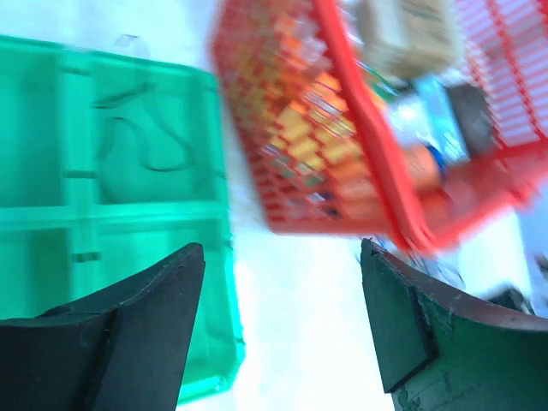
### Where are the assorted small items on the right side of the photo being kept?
They are inside the basket with holes in its sides.

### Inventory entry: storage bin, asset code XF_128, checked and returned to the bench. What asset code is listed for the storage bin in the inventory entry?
The storage bin's asset code is listed as XF_128.

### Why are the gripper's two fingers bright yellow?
They aren't yellow; they're black.

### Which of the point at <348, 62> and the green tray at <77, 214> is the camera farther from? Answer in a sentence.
That would be the green tray at <77, 214>.

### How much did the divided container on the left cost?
The photo can't tell us what it cost.

